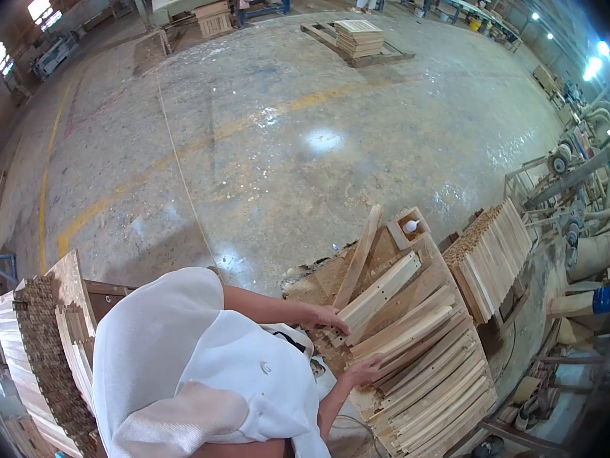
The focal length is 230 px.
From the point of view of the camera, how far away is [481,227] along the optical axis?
47.27 inches

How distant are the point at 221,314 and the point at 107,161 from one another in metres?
2.389

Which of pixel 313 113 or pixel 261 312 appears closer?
pixel 261 312

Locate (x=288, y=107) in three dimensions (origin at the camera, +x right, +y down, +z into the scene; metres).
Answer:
(-0.133, -1.030, 1.793)

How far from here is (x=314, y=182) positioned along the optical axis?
63.66 inches

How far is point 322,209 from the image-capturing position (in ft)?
5.188

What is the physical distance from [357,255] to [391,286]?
0.154 m

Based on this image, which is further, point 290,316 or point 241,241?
point 241,241

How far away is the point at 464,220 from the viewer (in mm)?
1621

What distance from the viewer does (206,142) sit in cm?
166.6

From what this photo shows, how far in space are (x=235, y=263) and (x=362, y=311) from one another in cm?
104.8

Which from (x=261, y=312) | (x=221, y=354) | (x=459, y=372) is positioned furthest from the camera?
(x=459, y=372)

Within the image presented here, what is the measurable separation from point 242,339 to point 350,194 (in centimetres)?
148.3

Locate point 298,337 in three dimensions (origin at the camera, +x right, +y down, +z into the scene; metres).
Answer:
(-0.017, 0.307, 0.617)

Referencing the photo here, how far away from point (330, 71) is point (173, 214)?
77.98 inches

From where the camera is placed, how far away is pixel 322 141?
1.731m

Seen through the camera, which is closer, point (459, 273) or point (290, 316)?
point (290, 316)

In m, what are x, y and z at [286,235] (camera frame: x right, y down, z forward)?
(-0.120, 0.043, 1.500)

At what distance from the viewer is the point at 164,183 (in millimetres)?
1550

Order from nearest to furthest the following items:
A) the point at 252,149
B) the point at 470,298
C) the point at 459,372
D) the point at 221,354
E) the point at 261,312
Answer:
1. the point at 221,354
2. the point at 261,312
3. the point at 459,372
4. the point at 470,298
5. the point at 252,149

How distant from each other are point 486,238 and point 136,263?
2344 millimetres

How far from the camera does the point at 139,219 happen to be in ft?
4.856

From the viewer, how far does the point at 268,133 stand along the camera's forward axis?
1722 mm
